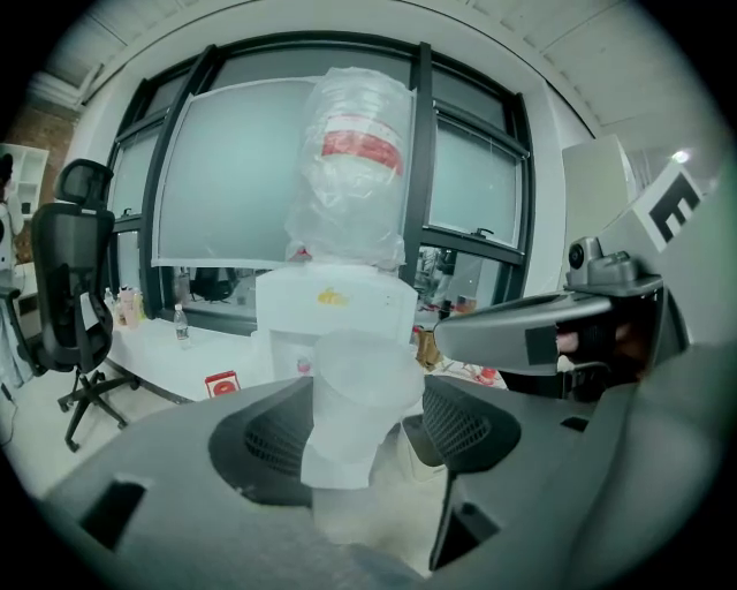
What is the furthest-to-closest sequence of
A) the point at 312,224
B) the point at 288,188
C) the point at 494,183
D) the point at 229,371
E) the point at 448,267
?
the point at 448,267, the point at 494,183, the point at 288,188, the point at 229,371, the point at 312,224

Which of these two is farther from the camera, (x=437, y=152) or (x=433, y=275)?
(x=433, y=275)

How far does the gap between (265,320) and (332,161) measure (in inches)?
12.54

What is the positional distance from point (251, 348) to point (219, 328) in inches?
13.02

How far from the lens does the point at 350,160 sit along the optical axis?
274 millimetres

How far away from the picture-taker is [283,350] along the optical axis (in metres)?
0.311

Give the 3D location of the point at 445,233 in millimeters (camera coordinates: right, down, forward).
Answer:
(414, -328, 881)

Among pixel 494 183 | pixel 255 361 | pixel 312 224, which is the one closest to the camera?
pixel 312 224

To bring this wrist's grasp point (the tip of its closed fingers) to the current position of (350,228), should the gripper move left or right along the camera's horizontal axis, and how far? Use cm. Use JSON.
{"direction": "left", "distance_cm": 4.4}

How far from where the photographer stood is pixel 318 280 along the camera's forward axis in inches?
11.20

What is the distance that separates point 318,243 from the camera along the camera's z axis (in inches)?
12.89

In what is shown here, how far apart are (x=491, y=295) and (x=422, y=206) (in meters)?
0.983

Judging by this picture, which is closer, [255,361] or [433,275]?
[255,361]

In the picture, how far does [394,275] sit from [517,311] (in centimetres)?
36.6

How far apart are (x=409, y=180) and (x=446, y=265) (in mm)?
749

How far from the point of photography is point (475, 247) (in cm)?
93.0

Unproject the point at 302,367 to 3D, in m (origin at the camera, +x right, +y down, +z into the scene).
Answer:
(-0.128, 0.141, 0.305)

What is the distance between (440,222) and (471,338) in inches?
38.88

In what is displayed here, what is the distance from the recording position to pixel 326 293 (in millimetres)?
290

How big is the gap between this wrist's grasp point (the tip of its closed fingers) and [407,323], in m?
0.220

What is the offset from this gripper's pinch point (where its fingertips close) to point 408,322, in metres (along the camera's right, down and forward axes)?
(0.065, 0.001, 0.211)

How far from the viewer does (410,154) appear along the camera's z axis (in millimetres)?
785

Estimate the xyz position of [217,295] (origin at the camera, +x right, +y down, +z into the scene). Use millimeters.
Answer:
(-1021, 17, 948)

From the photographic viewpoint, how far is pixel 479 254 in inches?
37.33

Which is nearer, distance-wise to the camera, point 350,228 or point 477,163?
point 350,228

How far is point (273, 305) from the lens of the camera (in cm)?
28.5

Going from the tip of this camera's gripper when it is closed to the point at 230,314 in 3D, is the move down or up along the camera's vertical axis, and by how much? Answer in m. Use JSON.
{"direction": "down", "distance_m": 0.083}
